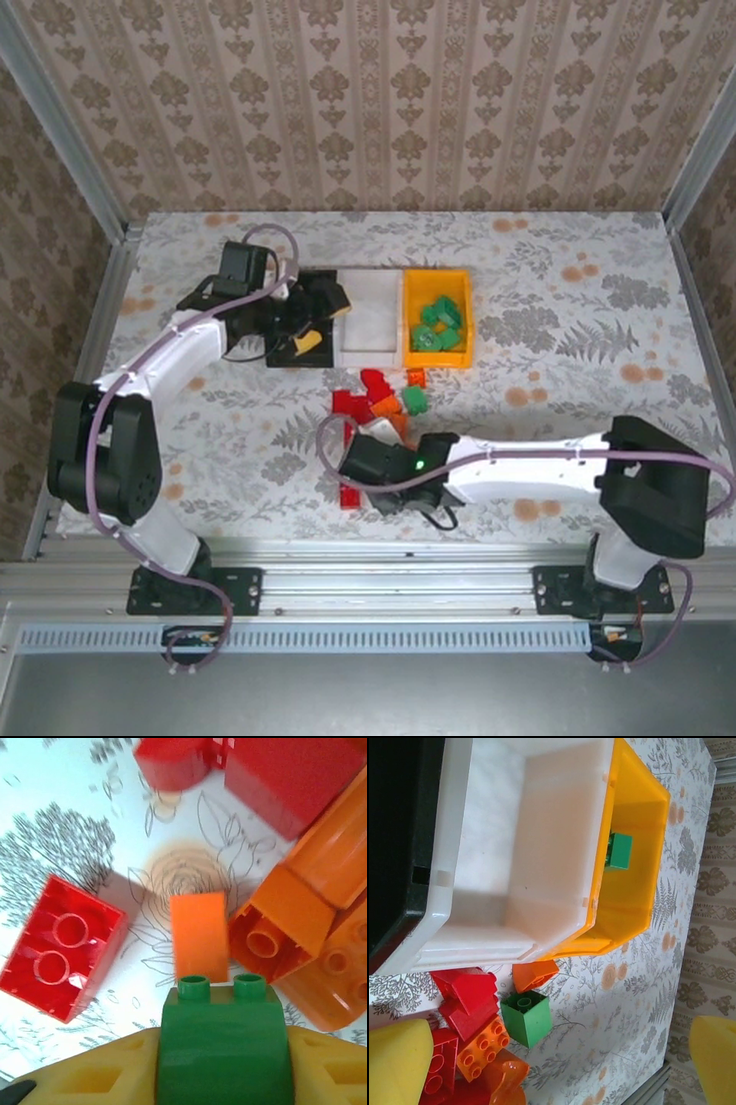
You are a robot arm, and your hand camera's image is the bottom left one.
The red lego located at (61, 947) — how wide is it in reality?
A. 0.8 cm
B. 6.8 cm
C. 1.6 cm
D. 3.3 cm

D

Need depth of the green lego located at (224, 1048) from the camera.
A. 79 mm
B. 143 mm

A

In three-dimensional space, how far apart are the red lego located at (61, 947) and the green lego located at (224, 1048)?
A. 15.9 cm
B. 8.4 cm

B

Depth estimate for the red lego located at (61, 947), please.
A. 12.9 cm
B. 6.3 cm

A

